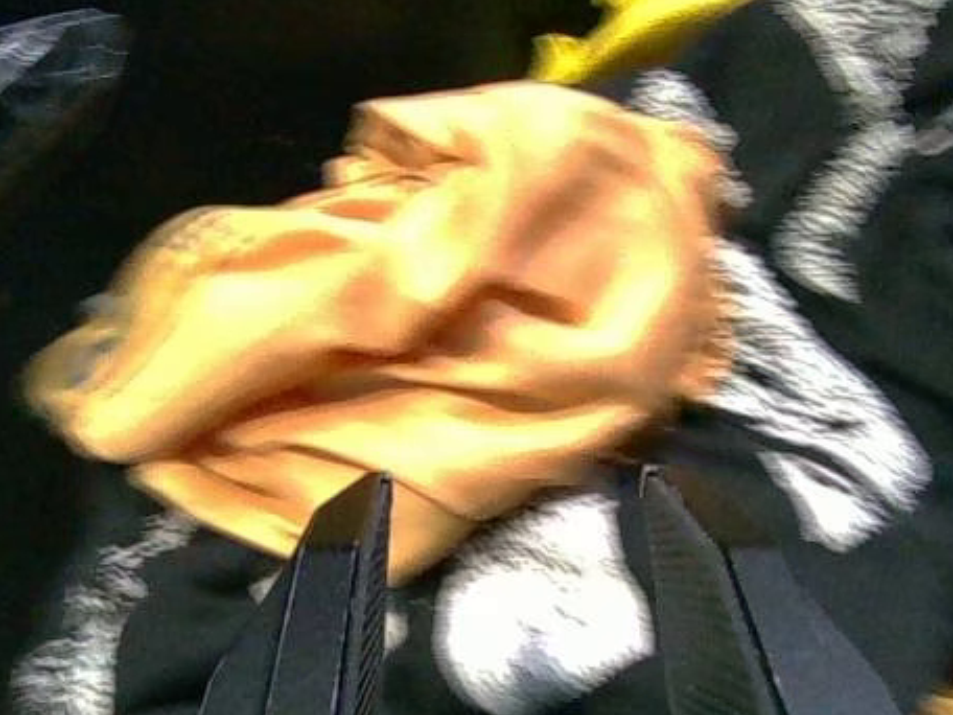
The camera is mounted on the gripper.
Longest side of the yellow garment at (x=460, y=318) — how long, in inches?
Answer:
My estimate is 6.1 inches.
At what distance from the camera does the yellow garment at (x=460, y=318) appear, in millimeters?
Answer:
The camera is 179 millimeters from the yellow garment at (x=460, y=318).
